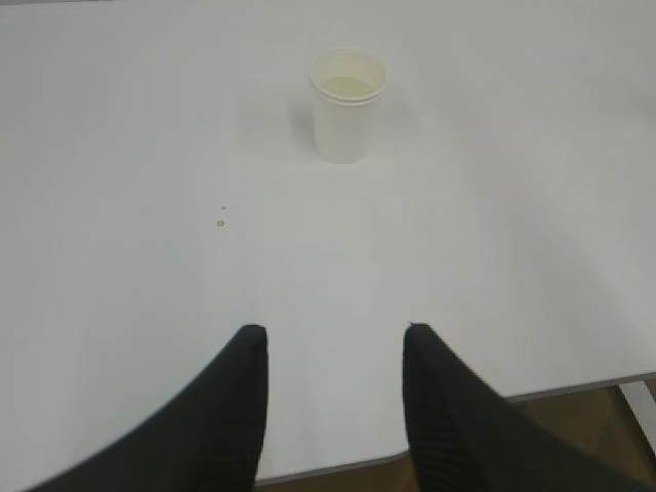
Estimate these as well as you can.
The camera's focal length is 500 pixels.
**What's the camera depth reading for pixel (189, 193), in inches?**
Close to 18 inches.

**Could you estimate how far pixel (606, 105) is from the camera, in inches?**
22 inches from the camera.

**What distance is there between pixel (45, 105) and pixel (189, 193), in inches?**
Best guess: 8 inches.

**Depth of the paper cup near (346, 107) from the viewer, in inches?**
About 17 inches.

